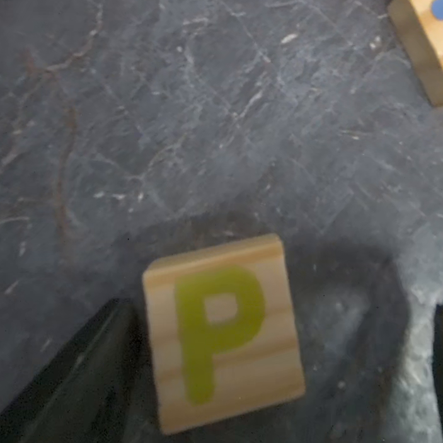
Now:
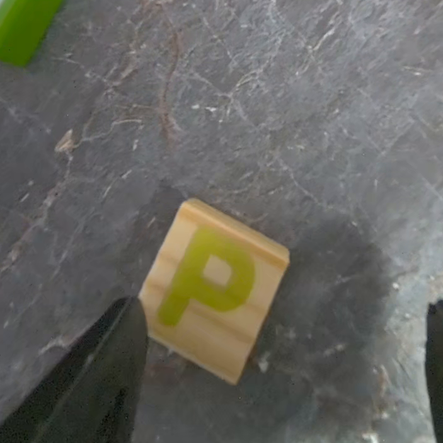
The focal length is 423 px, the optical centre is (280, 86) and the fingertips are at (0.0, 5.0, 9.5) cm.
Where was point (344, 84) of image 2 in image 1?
[275, 155]
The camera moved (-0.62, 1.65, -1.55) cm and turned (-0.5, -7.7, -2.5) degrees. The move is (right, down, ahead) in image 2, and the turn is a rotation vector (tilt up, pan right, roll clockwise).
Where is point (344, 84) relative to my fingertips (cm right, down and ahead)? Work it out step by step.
In image 1: (275, 155)
Lens distortion: small
Corrected for the turn = (275, 155) rotated by (0.5, 7.7, 2.5) degrees = (329, 153)
Disparity in y = 153 - 84 = 69 px
Pixels from centre = 153 - 86 = 67 px
Depth = (focal length · move down - pixels from centre · move ahead) / disparity = (423 · 1.65 - 67 · (-1.55)) / 69 = (697.95 - (-103.85)) / 69 = 801.8 / 69 = 11.6 cm
Right of the camera = (x - centre x) · depth / focal length = (344 - 280) · 11.6 / 423 = 1.8 cm
Down from the camera = (y - centre y) · depth / focal length = (84 - 86) · 11.6 / 423 = -0.1 cm
From the fingertips = (right, down, depth) - fingertips = (1.8, -0.1, 11.6) - (0.0, 5.0, 9.5) = (1.8, -5.1, 2.1) cm
Between the fingers? no
